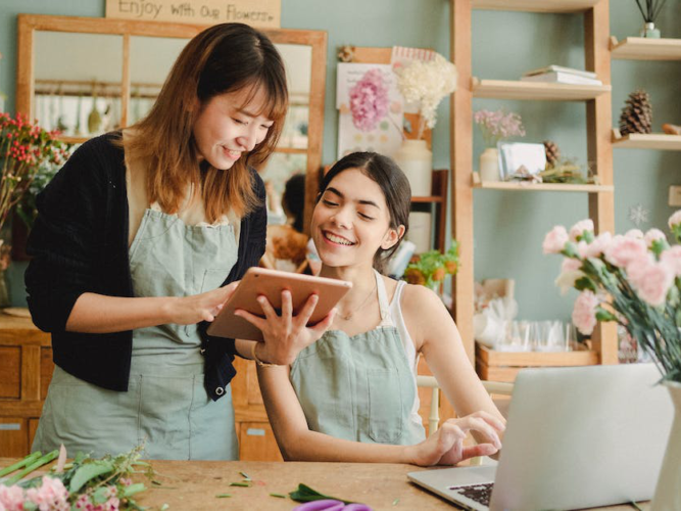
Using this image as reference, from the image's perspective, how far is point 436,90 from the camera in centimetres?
297

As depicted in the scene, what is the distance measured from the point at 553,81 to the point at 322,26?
1.07 meters

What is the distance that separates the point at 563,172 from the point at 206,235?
191cm

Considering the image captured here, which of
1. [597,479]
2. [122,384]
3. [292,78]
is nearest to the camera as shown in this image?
[597,479]

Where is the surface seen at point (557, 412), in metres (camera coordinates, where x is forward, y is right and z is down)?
(0.98, 0.30, 0.22)

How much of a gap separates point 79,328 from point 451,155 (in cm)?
204

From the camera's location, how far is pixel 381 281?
174 centimetres

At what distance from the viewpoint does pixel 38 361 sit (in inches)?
107

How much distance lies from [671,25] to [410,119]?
4.40 feet

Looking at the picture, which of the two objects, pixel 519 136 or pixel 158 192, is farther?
pixel 519 136

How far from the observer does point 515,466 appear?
1.01m

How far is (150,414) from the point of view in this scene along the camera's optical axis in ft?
5.04

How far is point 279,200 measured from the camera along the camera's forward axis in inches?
127

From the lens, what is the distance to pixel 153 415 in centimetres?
154

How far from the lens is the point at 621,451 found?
3.43 feet

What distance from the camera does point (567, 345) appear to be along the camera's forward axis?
313 centimetres

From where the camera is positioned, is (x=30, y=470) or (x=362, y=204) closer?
(x=30, y=470)

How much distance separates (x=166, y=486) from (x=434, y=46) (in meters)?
2.64

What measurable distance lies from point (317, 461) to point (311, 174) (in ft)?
6.44

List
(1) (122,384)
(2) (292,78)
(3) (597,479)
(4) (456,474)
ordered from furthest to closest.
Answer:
(2) (292,78)
(1) (122,384)
(4) (456,474)
(3) (597,479)

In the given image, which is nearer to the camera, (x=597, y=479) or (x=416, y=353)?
(x=597, y=479)

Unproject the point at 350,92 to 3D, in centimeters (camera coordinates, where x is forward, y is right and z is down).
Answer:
(315, 4, -72)

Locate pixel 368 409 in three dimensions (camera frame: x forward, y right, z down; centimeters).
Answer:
(158, 6, 34)
